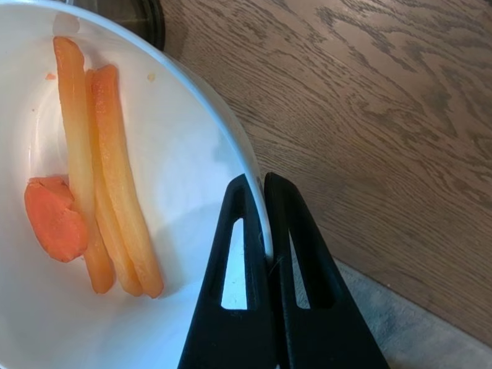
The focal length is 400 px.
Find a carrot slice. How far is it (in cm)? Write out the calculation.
Position in the image: (117, 167)
Endpoints: (98, 70), (147, 293)
Size in the image = √((147 − 98)² + (293 − 70)²) = 228 px
Physical size ≈ 8.0 cm
Depth = focal length × physical size / size in the image = 400 × 8.0 / 228 = 14.0 cm
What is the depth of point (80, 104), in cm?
12.3
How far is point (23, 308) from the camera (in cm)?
14.2
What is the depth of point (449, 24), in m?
0.533
